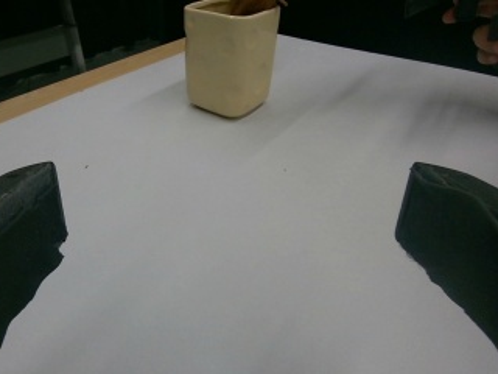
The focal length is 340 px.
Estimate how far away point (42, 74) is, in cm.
179.9
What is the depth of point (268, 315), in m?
0.20
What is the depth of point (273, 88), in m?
0.46
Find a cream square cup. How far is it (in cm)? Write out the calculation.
Pixel: (231, 58)
Endpoints: (185, 59), (273, 59)
Size in pixels = 273 - 185 = 88 px
True size ≈ 9.7 cm
Distance = focal length × true size / size in pixels = 340 × 9.7 / 88 = 37.5 cm
